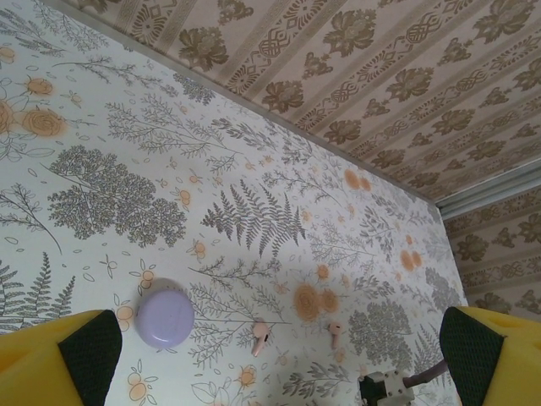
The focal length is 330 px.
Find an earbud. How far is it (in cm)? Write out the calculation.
Location: (259, 330)
Edge pixels: (260, 349), (261, 322)
Size in the image = √((261 - 260)² + (349 - 322)²) = 27 px
Physical size ≈ 2.6 cm
Distance from the camera = focal length × physical size / size in the image = 330 × 2.6 / 27 = 31.8 cm
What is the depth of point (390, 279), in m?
0.543
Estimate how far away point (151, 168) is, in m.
0.343
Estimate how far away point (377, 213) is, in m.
0.602
